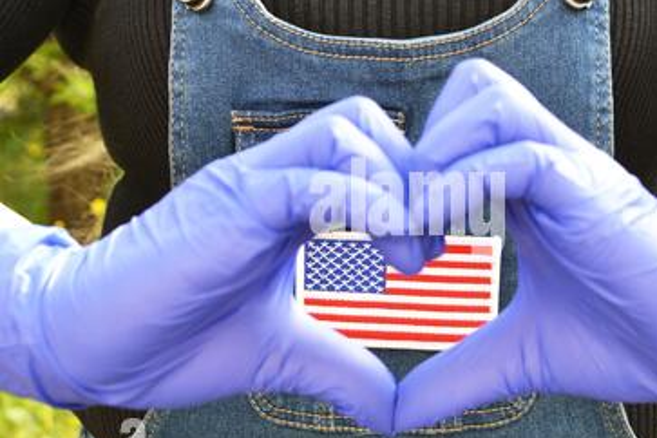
**In this picture, how far from the camera is the us flag patch? Round it.**
82 centimetres

**i need the depth for the denim overall
Round it.**
77 centimetres

**The point at (426, 42) — depth? Round it.**
77 centimetres

**The point at (19, 279) closer than 120 centimetres to the lens?**
yep

